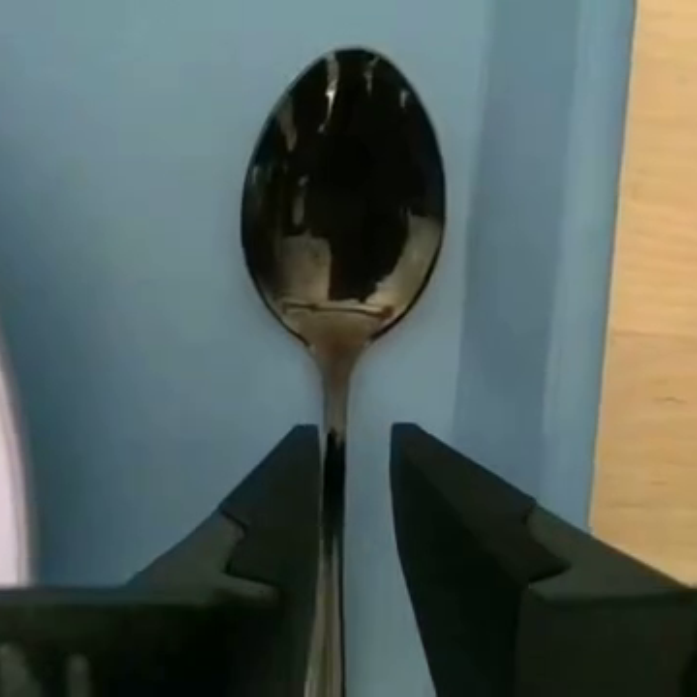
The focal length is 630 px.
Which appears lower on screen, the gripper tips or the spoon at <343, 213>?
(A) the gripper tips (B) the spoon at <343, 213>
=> (A) the gripper tips
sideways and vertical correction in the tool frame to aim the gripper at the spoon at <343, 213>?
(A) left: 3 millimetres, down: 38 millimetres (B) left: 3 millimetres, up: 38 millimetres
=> (B) left: 3 millimetres, up: 38 millimetres
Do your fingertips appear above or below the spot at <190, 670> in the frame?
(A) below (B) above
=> (B) above
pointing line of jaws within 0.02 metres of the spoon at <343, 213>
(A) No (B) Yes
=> (A) No
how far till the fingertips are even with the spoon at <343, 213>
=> 25 millimetres
